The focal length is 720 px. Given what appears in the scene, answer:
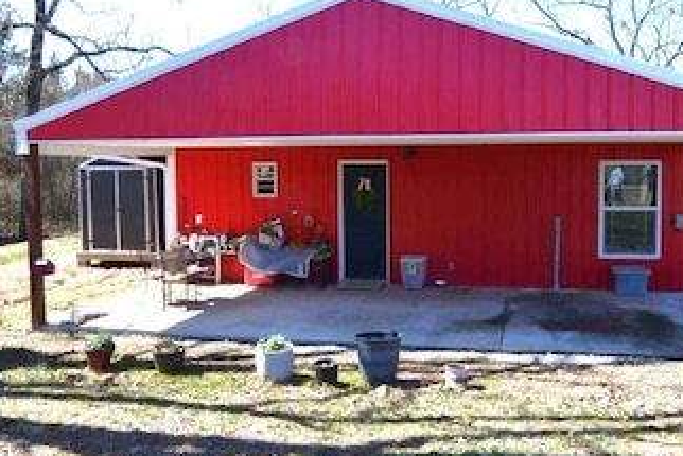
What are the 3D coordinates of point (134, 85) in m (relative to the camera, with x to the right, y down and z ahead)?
(-2.16, -1.51, 7.75)

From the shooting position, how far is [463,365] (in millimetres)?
6185

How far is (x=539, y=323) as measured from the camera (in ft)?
25.4

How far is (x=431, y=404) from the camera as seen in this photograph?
17.1 ft

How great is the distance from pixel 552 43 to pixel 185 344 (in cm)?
457

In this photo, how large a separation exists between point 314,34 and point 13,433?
4515mm

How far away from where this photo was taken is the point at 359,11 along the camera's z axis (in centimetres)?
724

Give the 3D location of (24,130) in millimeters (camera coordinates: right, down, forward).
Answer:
(-3313, -1044, 7859)

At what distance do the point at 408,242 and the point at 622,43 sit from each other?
18629mm

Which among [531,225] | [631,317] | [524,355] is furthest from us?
[531,225]

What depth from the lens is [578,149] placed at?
949 cm

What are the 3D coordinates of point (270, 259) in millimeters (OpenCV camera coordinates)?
(-911, 406, 9632)

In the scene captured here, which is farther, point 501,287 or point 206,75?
point 501,287

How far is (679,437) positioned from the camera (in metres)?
4.43

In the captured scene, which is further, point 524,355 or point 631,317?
point 631,317

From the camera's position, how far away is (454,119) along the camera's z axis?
22.4ft

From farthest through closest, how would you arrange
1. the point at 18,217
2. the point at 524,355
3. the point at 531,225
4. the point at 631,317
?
the point at 18,217
the point at 531,225
the point at 631,317
the point at 524,355

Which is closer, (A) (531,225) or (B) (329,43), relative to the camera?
(B) (329,43)

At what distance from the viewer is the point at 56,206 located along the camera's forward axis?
2372 centimetres

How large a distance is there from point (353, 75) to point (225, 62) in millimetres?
1404

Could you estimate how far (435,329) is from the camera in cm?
751

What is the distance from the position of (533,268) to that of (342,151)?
3168 millimetres

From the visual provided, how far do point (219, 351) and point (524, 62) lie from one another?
3.98 meters
